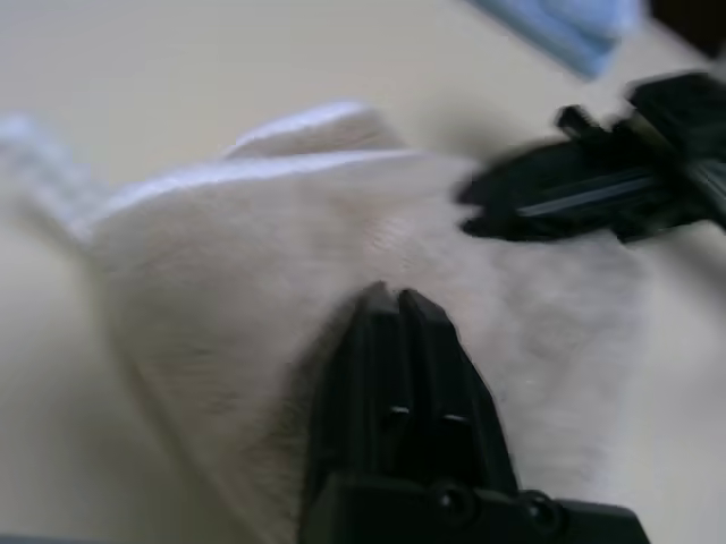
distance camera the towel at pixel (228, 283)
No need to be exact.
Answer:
12 cm
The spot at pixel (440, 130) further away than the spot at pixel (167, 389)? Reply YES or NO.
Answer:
YES
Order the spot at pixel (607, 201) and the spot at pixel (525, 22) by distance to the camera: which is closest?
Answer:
The spot at pixel (607, 201)
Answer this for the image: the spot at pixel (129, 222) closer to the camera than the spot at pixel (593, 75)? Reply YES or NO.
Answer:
YES
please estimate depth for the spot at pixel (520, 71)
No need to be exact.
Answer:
29 cm
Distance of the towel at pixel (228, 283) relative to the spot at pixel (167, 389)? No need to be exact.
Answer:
3 cm
